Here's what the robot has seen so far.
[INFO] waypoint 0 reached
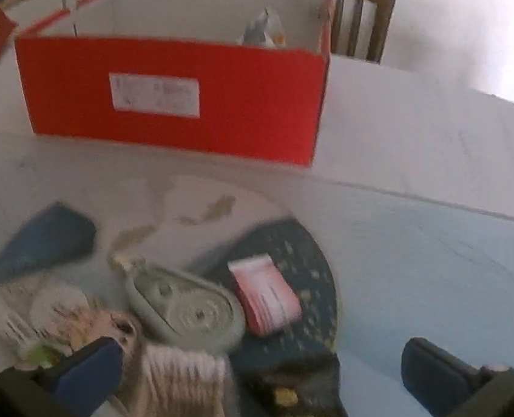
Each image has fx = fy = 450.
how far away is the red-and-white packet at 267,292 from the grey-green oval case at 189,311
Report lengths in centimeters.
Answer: Just about 4.7 centimeters.
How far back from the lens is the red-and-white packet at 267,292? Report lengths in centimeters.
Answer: The depth is 25.5 centimeters.
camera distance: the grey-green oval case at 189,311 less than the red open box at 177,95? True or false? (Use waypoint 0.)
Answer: True
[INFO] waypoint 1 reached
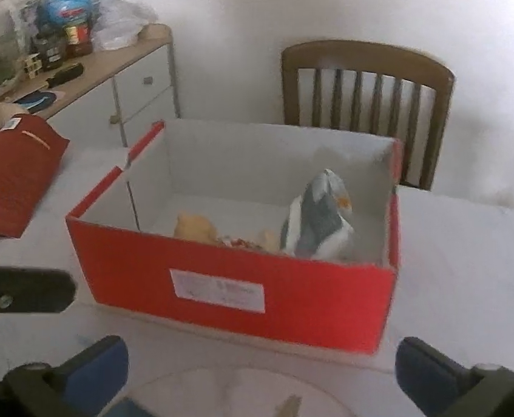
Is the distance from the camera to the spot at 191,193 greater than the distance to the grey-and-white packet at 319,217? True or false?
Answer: True
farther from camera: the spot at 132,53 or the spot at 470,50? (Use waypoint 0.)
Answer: The more distant is the spot at 470,50.
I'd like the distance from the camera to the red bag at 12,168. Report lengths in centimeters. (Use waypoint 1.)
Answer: Looks like 58.7 centimeters.
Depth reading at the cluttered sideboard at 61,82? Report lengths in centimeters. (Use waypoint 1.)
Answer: Looks like 93.4 centimeters.
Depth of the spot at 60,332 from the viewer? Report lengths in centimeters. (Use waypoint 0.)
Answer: I'd say 21.5 centimeters.
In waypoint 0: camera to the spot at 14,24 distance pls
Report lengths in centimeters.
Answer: About 62.2 centimeters from the camera.
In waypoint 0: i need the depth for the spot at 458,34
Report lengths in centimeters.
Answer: The camera is 111.0 centimeters from the spot at 458,34.
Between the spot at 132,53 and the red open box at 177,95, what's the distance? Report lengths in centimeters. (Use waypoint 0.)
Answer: Around 5.2 centimeters, point to point.
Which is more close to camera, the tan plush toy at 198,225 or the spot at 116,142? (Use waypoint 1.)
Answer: The tan plush toy at 198,225 is the nearer one.
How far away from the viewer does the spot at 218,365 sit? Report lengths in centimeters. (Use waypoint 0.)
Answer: 22.1 centimeters from the camera.
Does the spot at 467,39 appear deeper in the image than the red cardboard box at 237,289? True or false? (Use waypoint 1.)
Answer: True
